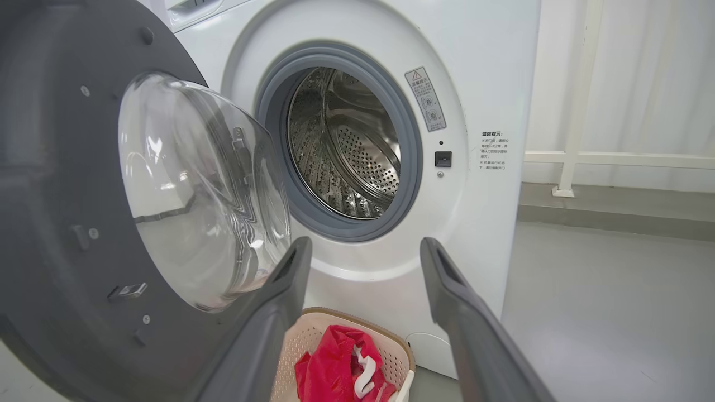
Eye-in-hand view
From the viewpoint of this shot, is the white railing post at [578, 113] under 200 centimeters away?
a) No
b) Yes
b)
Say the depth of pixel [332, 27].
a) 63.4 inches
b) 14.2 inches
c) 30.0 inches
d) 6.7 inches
b)
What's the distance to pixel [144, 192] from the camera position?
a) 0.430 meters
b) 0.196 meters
b)
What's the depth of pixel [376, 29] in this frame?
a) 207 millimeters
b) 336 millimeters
b)
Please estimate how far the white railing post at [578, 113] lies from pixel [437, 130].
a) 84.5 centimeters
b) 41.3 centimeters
a)
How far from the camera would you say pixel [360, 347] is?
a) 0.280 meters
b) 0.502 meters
b)
